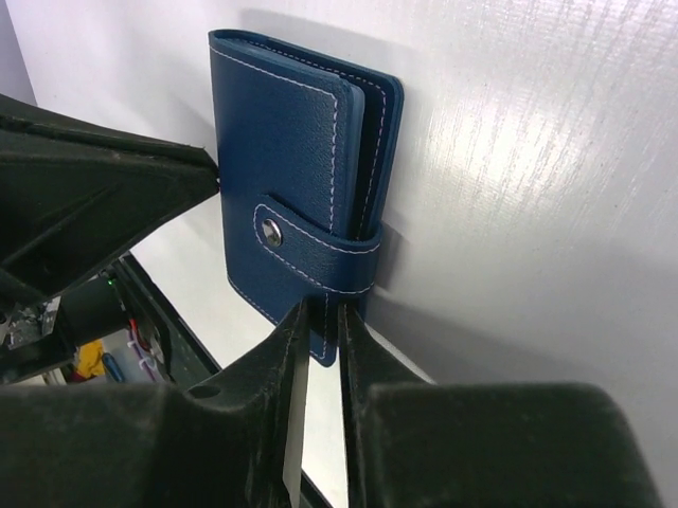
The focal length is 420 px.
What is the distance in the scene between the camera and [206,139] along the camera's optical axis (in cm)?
19.9

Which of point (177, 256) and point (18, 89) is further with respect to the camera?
point (18, 89)

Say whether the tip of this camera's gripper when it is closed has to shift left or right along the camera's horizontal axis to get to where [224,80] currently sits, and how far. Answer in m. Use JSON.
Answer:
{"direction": "left", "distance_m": 0.032}

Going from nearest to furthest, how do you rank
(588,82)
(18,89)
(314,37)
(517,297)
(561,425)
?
(561,425) < (588,82) < (517,297) < (314,37) < (18,89)

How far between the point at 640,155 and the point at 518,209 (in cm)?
2.6

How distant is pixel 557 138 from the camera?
0.084m

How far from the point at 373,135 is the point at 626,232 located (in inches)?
2.43

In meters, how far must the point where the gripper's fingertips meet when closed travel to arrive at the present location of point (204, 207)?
0.114

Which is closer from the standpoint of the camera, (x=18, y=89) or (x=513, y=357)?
(x=513, y=357)

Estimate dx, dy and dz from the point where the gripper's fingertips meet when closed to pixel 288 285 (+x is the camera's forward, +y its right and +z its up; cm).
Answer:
(0.1, -1.3, 0.9)

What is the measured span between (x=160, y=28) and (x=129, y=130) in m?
0.104

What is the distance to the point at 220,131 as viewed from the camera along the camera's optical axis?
147 millimetres

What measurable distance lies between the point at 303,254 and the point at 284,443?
0.067 meters

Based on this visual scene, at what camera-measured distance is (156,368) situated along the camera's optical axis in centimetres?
48.1

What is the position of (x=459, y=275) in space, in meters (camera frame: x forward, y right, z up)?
(0.114, 0.032, -0.005)

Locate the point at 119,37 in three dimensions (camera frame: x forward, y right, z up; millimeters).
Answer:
(238, -129, 127)

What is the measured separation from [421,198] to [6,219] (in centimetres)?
14.1

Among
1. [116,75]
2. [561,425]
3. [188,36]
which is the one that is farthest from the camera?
[116,75]

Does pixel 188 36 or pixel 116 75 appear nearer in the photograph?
pixel 188 36

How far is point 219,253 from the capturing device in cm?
23.2

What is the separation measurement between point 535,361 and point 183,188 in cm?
13.9

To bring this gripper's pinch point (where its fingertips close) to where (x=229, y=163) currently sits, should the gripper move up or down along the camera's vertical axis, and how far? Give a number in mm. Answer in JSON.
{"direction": "up", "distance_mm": 53}

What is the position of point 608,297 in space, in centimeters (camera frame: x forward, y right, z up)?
(8.7, 5.6, -0.9)

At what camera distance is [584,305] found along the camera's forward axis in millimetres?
91

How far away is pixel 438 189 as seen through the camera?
0.360ft

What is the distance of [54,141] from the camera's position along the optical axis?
143 mm

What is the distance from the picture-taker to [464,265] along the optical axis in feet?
0.366
